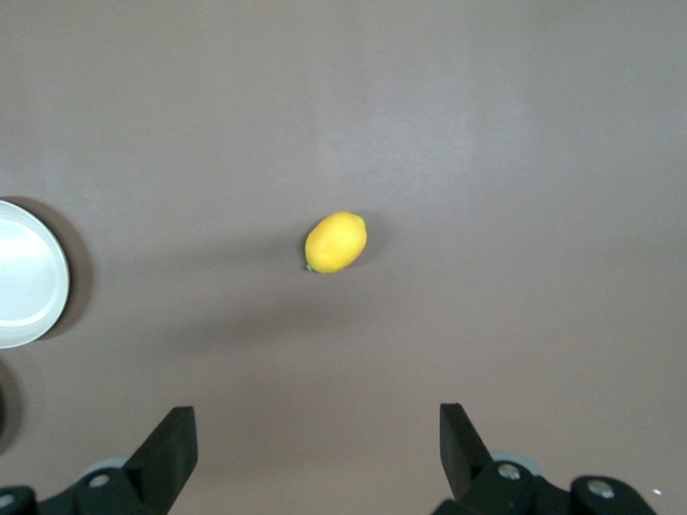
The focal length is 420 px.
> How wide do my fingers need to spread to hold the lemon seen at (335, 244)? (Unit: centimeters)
7.3 cm, roughly.
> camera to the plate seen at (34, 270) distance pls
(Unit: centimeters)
Estimated at 55.7 cm.
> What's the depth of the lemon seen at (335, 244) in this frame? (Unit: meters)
Around 0.500 m.
